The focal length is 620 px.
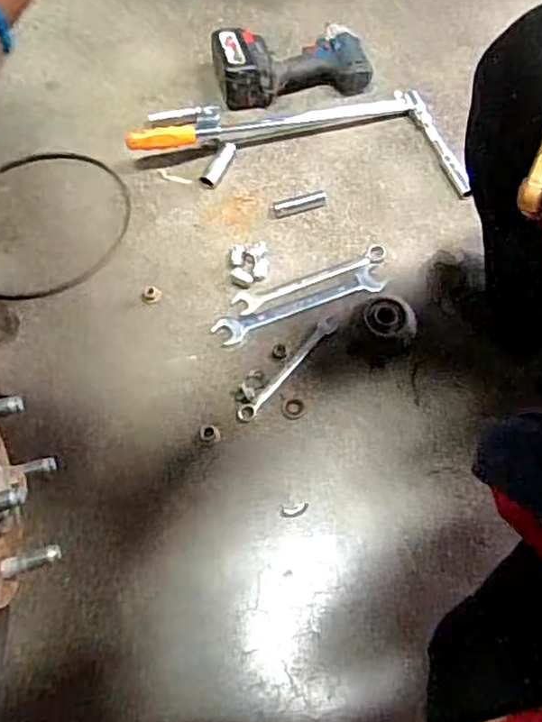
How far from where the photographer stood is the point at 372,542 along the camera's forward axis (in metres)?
0.719

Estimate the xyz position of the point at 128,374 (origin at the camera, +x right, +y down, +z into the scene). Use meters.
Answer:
(-0.175, 0.014, 0.820)

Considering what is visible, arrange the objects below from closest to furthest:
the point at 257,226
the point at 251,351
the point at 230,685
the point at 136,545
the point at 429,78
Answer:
the point at 230,685
the point at 136,545
the point at 251,351
the point at 257,226
the point at 429,78

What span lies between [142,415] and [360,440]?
269mm

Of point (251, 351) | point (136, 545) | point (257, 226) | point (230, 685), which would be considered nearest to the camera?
point (230, 685)

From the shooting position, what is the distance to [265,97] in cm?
98.8

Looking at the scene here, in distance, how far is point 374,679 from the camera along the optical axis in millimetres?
653

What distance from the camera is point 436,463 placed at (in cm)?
75.3

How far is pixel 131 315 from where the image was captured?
0.851 m

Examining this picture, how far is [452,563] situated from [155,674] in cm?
33.1

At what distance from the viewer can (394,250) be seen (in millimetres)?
883

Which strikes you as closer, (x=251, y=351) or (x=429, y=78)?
(x=251, y=351)

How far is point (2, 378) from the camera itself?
830 millimetres

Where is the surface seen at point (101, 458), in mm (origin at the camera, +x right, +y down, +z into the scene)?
(-193, 110, 771)

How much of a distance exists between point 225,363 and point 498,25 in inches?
31.47

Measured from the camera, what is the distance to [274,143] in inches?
38.06

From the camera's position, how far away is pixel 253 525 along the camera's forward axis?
740 millimetres

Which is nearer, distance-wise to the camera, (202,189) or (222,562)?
(222,562)

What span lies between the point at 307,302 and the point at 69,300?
0.317m

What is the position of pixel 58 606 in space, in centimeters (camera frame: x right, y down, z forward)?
(-21.7, 25.3, 70.8)

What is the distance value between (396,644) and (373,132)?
2.409ft

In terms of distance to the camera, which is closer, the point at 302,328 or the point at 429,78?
the point at 302,328

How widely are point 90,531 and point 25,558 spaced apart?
31.9 centimetres
